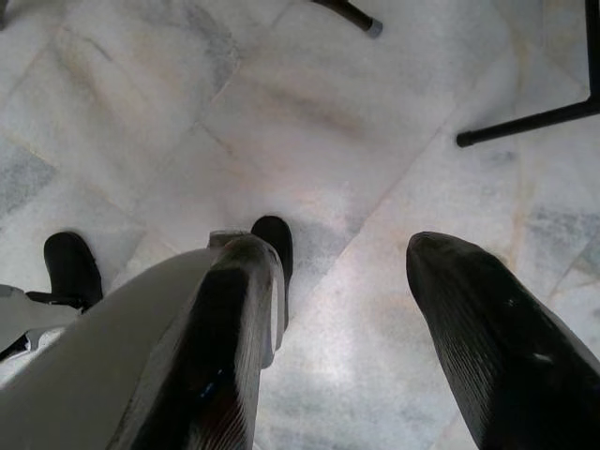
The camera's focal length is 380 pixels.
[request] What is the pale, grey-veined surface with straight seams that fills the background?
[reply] It is a floor of marble-like tiles.
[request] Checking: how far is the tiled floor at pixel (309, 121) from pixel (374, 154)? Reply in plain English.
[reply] A string stretched from the tiled floor at pixel (309, 121) to pixel (374, 154) would measure 12.1 cm.
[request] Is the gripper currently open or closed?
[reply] It is open.
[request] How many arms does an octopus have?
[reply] Eight arms.
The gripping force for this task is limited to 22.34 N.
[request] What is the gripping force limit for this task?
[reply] 22.34 N
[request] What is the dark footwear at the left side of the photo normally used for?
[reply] It is normally worn to protect and cover the feet.
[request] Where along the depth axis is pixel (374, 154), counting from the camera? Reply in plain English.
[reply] The range from the camera to pixel (374, 154) is 63.3 cm.
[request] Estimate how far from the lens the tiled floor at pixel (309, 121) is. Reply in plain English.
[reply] The camera sees the tiled floor at pixel (309, 121) at a depth of 63.0 cm.
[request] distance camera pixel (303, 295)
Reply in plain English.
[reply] From where the picture was taken, pixel (303, 295) is about 63.2 cm away.
